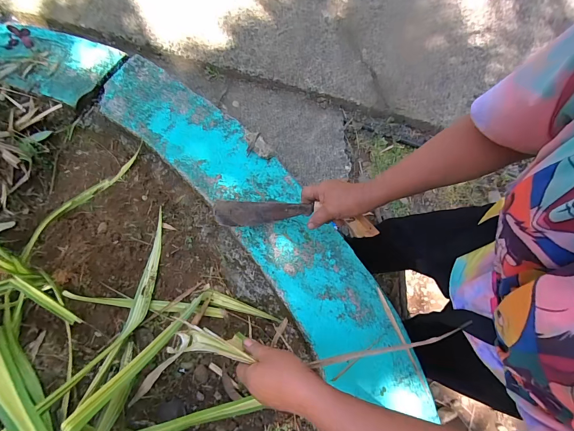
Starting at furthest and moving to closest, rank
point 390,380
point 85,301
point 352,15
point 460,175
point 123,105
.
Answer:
point 352,15 → point 123,105 → point 85,301 → point 390,380 → point 460,175

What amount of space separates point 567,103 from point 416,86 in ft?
3.81

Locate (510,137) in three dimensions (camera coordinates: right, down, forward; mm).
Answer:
(228, -79, 310)

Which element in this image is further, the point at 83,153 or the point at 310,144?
the point at 310,144

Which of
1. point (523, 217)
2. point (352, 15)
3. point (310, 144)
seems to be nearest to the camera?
point (523, 217)

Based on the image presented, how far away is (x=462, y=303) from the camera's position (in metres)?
0.46

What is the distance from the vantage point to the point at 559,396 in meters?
0.21

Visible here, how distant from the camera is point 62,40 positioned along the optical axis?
766 millimetres

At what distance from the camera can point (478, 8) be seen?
1.52m

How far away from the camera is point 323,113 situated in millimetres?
1185

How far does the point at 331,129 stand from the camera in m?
1.18

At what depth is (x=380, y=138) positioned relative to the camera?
1232 mm

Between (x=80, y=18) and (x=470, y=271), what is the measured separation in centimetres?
146.2

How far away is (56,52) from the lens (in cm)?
75.0

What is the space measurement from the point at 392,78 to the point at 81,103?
1.11 m

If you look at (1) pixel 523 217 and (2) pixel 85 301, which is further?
(2) pixel 85 301

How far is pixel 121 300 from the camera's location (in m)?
0.63

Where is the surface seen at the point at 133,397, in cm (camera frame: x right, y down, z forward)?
(-30.4, 36.0, 60.1)

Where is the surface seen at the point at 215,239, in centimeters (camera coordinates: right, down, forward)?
(-15.6, 5.3, 65.9)

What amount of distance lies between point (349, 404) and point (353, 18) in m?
1.51

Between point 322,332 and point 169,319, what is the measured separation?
1.046 ft

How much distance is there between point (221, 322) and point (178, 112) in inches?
19.47
